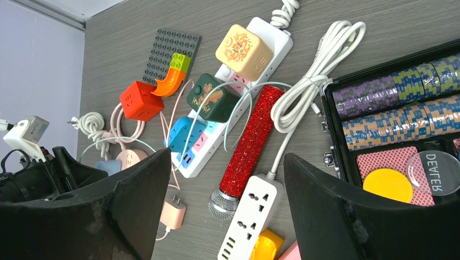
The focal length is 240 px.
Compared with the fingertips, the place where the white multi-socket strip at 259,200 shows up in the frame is lower.
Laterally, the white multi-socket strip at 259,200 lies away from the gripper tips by 5 cm right.
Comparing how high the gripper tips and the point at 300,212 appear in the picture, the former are higher.
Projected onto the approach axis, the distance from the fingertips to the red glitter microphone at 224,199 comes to 7 cm.
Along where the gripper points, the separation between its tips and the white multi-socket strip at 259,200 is 6 cm.
